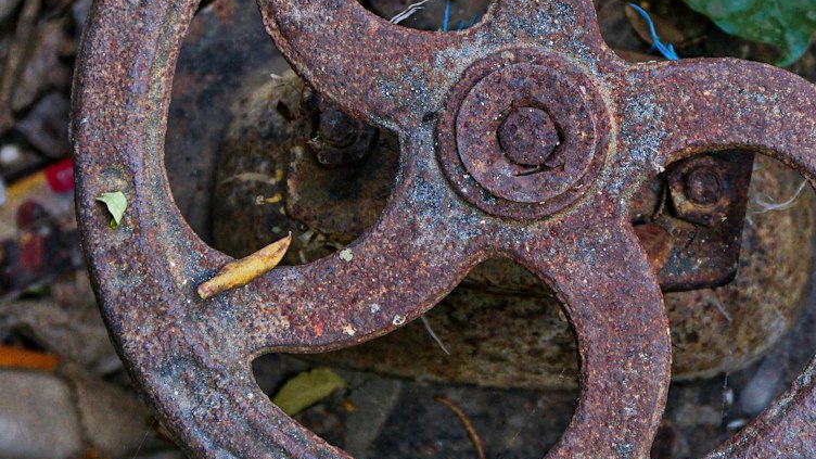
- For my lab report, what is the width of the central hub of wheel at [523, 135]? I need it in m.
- It measures about 0.046 metres.
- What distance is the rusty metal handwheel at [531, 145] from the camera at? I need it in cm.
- Maybe 59.3 centimetres.
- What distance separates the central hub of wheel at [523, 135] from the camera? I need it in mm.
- Around 593 millimetres.
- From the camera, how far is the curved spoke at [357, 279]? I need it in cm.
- The camera is 59.9 centimetres from the curved spoke at [357, 279].
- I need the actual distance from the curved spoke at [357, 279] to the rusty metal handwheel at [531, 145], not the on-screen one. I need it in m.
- Roughly 0.058 metres.
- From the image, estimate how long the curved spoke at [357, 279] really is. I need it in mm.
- About 78 millimetres, I think.
